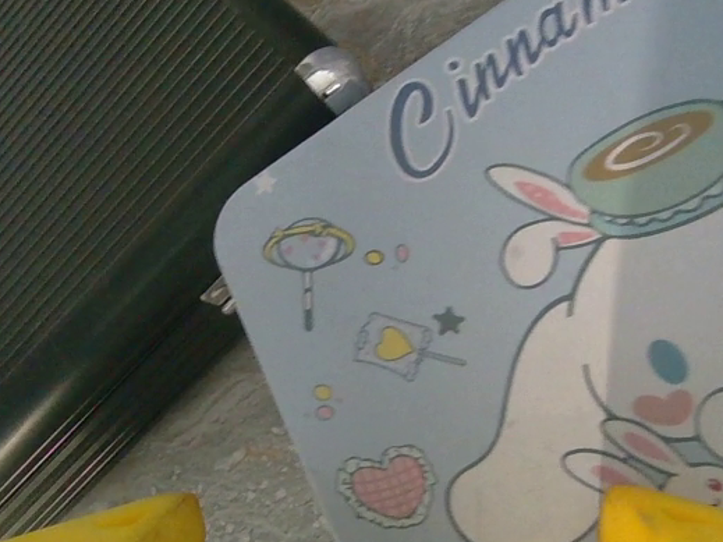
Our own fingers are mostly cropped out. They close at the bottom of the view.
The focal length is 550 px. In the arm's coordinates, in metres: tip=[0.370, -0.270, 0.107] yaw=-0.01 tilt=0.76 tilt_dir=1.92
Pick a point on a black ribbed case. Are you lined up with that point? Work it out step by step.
Black ribbed case: pixel (63, 190)
Spot straight below the gripper: (413, 515)
Gap right in the image ≈ -0.114 m
Gap up in the image ≈ 0.091 m
Image right, in the arm's axes = (cos(yaw), sin(yaw)) = (cos(-0.01), sin(-0.01)) = (1.000, -0.010)
Image up, in the arm's axes = (-sin(yaw), cos(yaw)) = (0.010, 1.000)
Move = gap right × image right + gap up × image up = -0.114 × (1.000, -0.010) + 0.091 × (0.010, 1.000) = (-0.113, 0.092) m
Target = tip + move = (0.370, -0.270) + (-0.113, 0.092) = (0.257, -0.178) m
Length of the move = √((-0.113)² + 0.092²) = 0.146 m
Lined up (within 0.02 m)? 0.146 ≥ 0.02, so no
